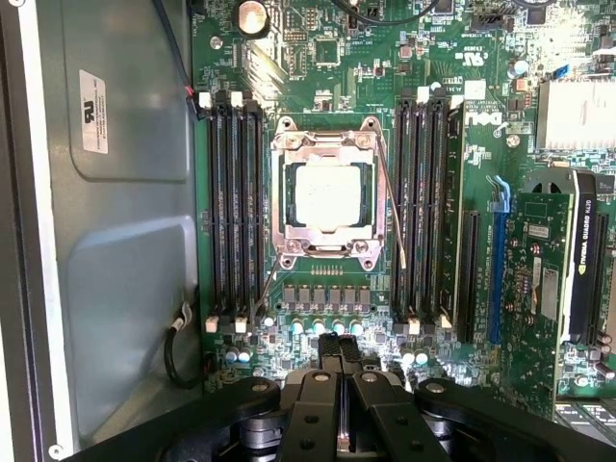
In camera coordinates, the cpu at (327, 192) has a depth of 0.250 metres.
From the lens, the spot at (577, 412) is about 0.255 metres away.
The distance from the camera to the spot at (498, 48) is 0.240 metres.
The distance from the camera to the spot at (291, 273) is 0.266 metres.
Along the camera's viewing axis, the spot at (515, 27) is 0.239 metres out.
